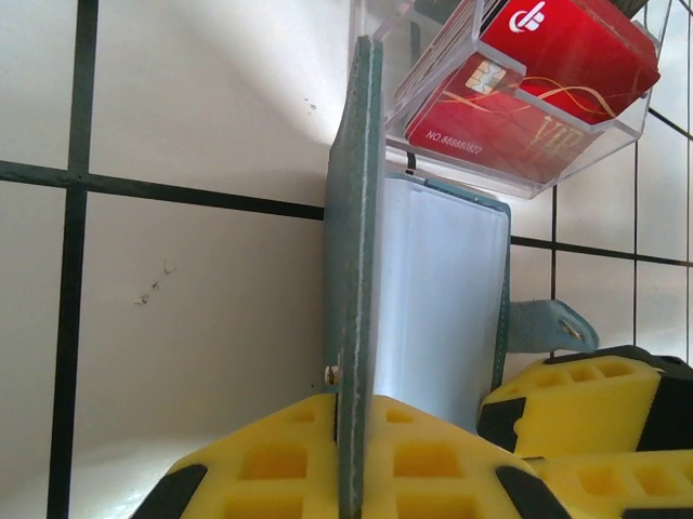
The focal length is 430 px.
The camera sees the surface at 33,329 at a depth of 3.5 inches.
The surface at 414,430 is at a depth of 2.9 inches.
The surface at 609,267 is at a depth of 9.8 inches.
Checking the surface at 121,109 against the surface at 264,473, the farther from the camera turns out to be the surface at 121,109.
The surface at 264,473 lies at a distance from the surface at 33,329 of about 2.3 inches.
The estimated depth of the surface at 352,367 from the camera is 2.2 inches.
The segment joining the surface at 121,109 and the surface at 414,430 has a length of 3.7 inches.
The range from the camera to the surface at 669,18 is 12.3 inches.
